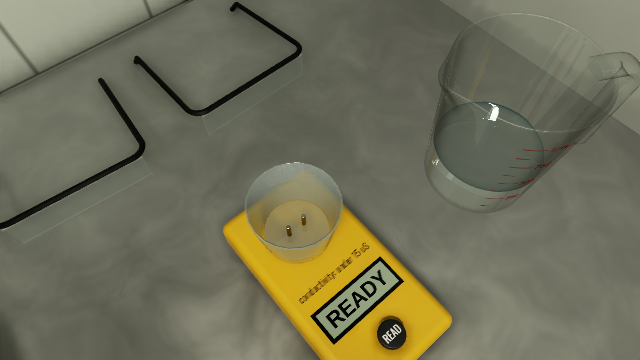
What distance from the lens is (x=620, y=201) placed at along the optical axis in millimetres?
431

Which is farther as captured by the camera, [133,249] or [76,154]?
[76,154]

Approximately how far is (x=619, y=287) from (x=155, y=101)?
497 millimetres

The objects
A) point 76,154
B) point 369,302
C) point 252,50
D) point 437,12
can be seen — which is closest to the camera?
point 369,302

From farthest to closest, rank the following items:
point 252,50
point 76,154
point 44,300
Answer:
1. point 252,50
2. point 76,154
3. point 44,300

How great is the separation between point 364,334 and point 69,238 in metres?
0.29

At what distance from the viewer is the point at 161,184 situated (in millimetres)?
441

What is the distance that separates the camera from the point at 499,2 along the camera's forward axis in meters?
0.58

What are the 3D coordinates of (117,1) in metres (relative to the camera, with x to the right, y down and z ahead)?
(-0.238, -0.210, 0.518)

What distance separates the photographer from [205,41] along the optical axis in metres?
0.54

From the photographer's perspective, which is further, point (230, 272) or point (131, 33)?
point (131, 33)

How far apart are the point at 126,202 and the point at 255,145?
13.9cm

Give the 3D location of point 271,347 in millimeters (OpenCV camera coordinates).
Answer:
(-40, 138, 363)

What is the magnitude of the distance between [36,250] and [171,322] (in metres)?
0.15

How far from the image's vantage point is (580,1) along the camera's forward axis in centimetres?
49.6

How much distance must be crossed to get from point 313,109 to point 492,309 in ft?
0.88

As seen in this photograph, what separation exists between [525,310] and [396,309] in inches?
4.76

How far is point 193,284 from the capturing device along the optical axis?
1.278ft

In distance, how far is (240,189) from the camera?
0.44 m

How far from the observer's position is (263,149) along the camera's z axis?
1.515 ft

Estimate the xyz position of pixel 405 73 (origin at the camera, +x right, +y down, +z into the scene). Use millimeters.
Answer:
(100, -125, 516)

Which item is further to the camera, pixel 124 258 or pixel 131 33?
pixel 131 33

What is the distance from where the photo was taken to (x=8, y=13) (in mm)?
450
